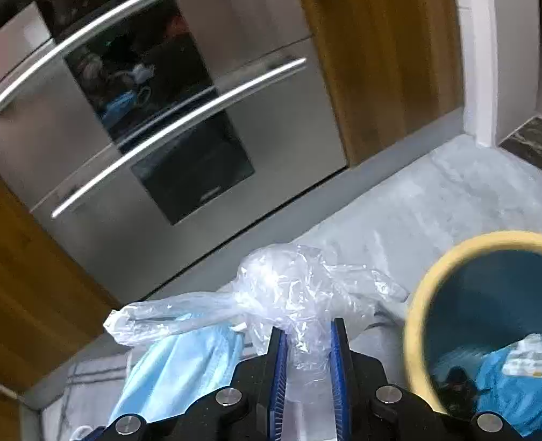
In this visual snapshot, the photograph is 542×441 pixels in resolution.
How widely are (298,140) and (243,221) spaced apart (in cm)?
20.1

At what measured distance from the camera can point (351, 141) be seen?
0.702 m

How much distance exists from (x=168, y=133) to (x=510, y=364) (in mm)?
616

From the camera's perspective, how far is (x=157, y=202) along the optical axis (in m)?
0.582

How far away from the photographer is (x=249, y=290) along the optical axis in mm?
120

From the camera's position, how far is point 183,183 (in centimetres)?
58.7

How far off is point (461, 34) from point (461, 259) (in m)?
0.691

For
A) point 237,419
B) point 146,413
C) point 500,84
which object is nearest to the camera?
point 237,419

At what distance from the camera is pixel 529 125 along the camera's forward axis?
78.5cm

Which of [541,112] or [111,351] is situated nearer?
[111,351]

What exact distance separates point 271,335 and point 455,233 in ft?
2.158

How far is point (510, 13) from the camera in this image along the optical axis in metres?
0.538

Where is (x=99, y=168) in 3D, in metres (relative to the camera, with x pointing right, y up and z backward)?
(-0.289, 0.092, -0.499)

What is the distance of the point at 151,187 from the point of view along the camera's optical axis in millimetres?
561

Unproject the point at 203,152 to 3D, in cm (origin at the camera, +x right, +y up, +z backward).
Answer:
(-12.1, 12.1, -57.2)

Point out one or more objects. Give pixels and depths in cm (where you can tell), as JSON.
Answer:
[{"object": "bin", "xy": [433, 305], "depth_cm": 29.7}, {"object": "clear bag", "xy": [304, 294]}]

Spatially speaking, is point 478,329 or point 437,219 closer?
point 478,329

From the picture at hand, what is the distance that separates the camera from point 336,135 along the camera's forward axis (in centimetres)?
67.7
